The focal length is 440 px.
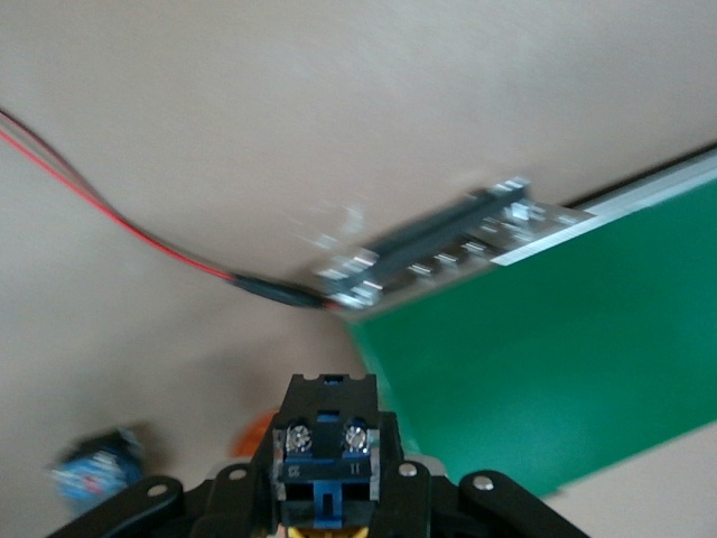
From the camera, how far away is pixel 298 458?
0.370ft

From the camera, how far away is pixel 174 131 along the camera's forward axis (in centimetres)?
23.7

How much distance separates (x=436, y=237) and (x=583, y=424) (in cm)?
13.9

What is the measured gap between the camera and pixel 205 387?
28.1cm

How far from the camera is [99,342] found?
26.3 centimetres

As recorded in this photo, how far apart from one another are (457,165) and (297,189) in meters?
0.10

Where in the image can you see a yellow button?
(325, 532)

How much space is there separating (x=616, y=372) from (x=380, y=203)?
165 millimetres

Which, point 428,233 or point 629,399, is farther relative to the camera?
point 629,399

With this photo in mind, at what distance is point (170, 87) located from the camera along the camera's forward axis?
0.23 metres

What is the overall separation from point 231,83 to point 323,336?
15.9cm

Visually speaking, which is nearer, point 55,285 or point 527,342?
point 527,342

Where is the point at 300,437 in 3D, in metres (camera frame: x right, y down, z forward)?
(-0.016, 0.044, 0.115)

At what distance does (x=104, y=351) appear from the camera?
265 mm

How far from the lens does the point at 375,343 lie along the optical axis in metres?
0.22

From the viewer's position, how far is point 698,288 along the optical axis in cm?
23.1

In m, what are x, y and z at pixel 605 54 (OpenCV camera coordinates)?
(0.147, -0.132, 0.259)

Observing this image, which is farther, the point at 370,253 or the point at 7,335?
the point at 7,335
